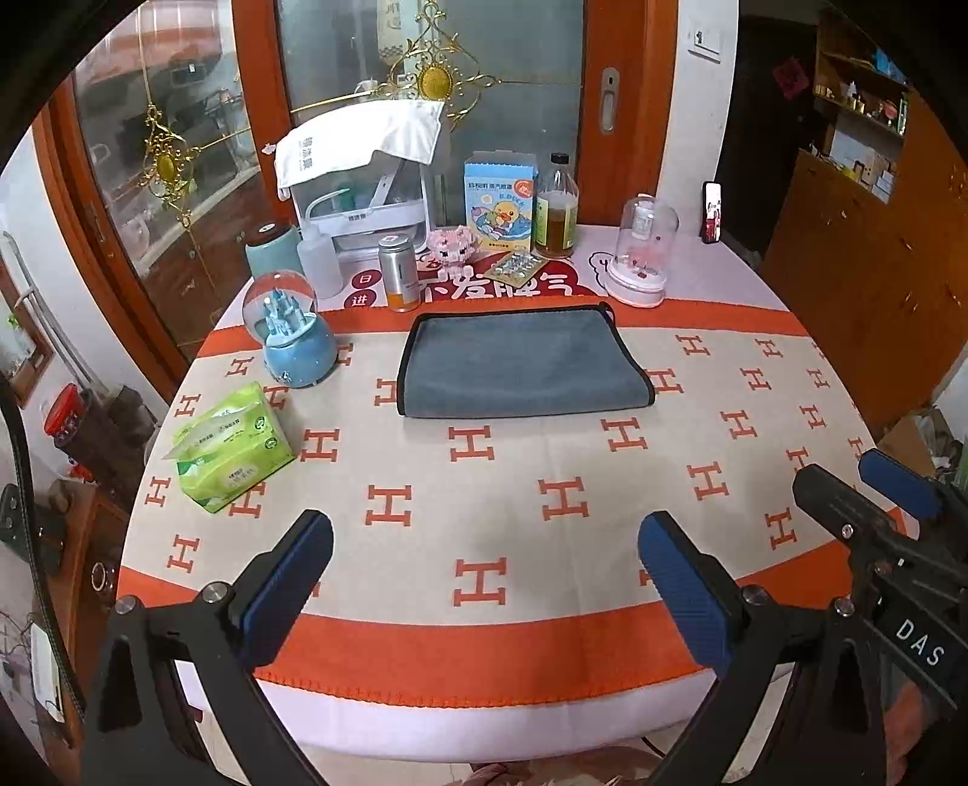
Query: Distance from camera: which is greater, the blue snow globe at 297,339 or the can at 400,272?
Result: The can.
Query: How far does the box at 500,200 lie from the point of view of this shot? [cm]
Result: Approx. 58.0 cm.
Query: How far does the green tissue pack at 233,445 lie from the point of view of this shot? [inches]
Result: Approx. 13.0 in.
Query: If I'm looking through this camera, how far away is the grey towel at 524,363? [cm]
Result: Approx. 45.6 cm.
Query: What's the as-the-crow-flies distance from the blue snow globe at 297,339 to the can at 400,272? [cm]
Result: Approx. 17.6 cm.
